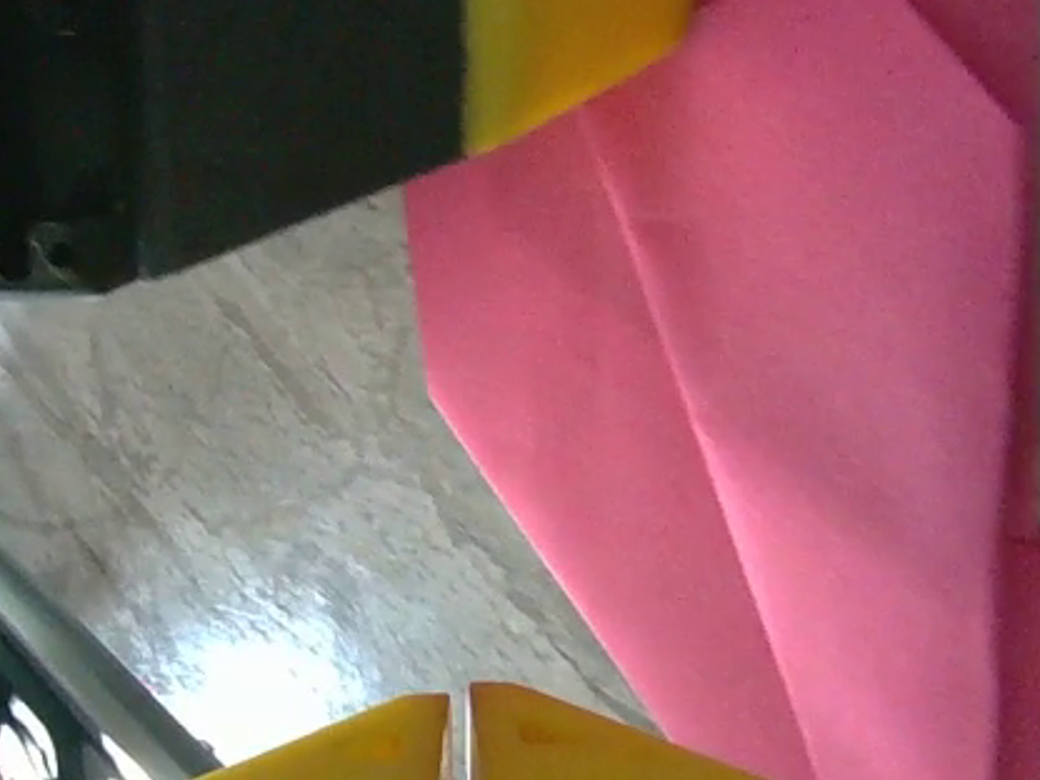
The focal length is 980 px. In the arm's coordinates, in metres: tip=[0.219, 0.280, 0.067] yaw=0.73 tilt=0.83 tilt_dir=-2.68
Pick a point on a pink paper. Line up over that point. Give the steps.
Pink paper: at (728, 328)
Where the gripper would land: (754, 559)
Error right in the image ≈ -0.005 m
Error up in the image ≈ 0.032 m
Image right, in the arm's axes = (cos(yaw), sin(yaw)) = (cos(0.73), sin(0.73)) = (0.745, 0.667)
Image up, in the arm's axes = (-sin(yaw), cos(yaw)) = (-0.667, 0.745)
Move = error right · image right + error up · image up = -0.005 · (0.745, 0.667) + 0.032 · (-0.667, 0.745) = (-0.025, 0.021) m
Target = tip + move = (0.219, 0.280) + (-0.025, 0.021) = (0.194, 0.301) m
Distance to move = √((-0.025)² + 0.021²) = 0.033 m
Lined up before the move (within 0.02 m)? 0.033 ≥ 0.02, so no
